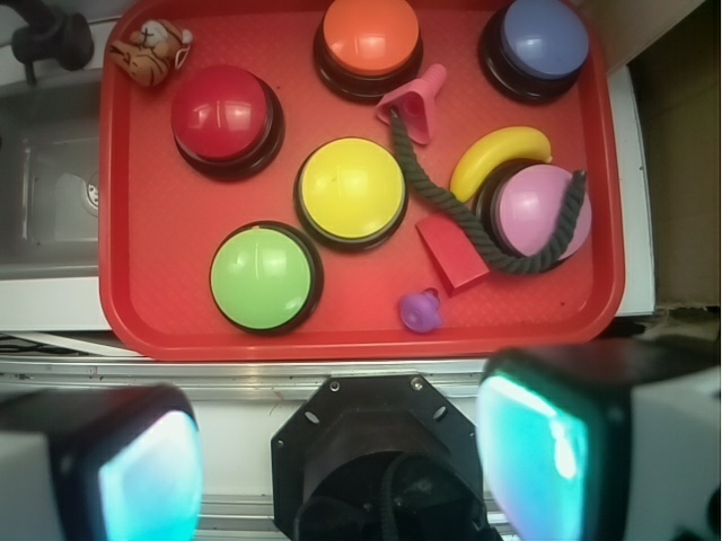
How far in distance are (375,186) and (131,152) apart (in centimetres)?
20.0

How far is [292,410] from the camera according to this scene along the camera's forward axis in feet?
0.933

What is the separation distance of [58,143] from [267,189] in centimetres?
18.7

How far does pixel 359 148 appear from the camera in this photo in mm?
258

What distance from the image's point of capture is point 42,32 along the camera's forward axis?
10.43 inches

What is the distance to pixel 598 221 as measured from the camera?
0.947 ft

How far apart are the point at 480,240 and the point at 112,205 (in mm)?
279

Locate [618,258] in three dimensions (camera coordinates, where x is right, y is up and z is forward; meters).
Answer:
(0.216, 0.014, 0.279)

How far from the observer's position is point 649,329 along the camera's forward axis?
297 millimetres

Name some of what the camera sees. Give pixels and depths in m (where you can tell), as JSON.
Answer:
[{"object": "dark green rope", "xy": [423, 180]}, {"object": "yellow banana", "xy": [496, 157], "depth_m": 0.270}, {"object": "red tray", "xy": [137, 327], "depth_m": 0.281}, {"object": "tiger toy", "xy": [148, 50], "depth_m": 0.265}, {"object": "purple button", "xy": [543, 41], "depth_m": 0.265}, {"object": "pink button", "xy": [540, 211], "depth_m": 0.255}]

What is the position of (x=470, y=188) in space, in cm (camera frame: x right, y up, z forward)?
(9.6, 6.5, 27.6)

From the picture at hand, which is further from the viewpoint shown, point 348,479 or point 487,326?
point 487,326

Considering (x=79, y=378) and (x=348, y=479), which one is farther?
(x=79, y=378)

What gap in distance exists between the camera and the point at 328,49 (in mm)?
269

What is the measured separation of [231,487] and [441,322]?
20.8 centimetres

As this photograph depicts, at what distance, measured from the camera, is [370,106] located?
295 millimetres

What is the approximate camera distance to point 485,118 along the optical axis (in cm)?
29.6

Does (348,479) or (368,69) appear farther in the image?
(368,69)
